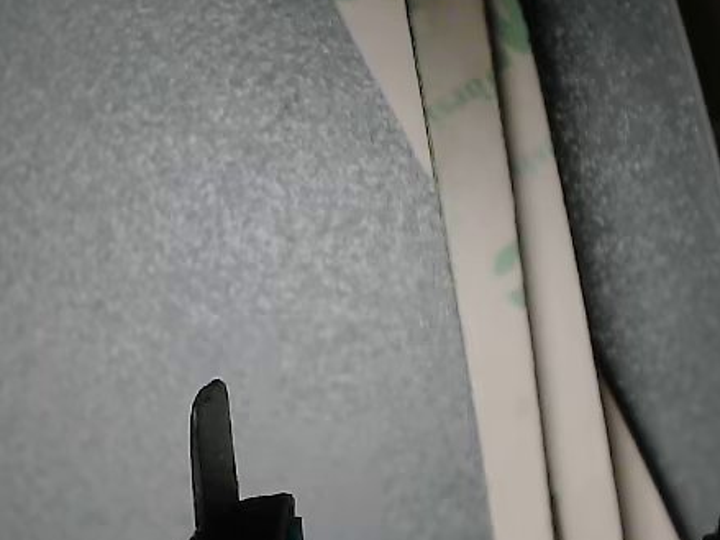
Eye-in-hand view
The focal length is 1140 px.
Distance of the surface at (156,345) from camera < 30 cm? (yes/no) Yes
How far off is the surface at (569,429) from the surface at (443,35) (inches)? Estimated: 2.9 in.
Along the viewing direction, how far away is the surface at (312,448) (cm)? The depth is 21.9 cm.
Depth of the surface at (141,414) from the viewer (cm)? 21.6 cm.
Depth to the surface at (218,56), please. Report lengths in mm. It's roughly 181 mm from the lens.
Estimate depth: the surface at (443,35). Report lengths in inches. Somewhere near 6.0 in.
